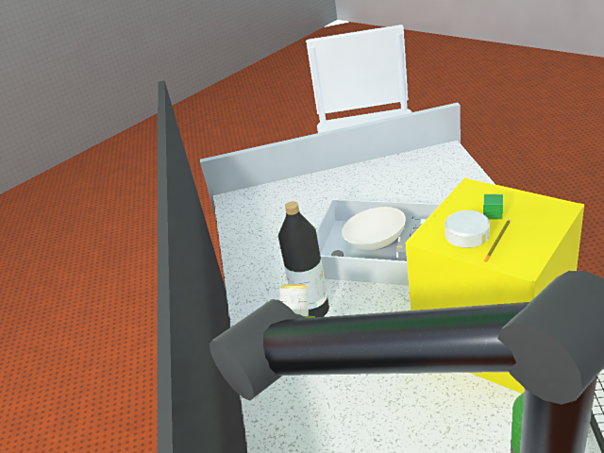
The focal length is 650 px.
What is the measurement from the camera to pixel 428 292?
1301 millimetres

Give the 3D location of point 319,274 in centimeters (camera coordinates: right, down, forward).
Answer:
(4.1, 11.1, 150.7)

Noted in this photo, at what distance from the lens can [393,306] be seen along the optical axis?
156.4 cm

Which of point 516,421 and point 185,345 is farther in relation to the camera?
point 185,345

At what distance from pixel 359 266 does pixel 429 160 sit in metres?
0.622

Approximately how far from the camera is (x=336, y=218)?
188.7 cm

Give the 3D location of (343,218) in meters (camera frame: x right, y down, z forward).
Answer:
(0.119, -0.023, 1.879)

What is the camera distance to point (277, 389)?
1410mm

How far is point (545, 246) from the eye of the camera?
3.919 ft

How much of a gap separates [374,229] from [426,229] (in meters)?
0.477

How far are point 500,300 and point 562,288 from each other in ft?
1.716

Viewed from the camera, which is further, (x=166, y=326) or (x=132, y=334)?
(x=132, y=334)

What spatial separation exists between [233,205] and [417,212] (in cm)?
59.9

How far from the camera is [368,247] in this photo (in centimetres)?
165.1

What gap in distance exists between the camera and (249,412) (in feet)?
4.494

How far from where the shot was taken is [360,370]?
2.646ft
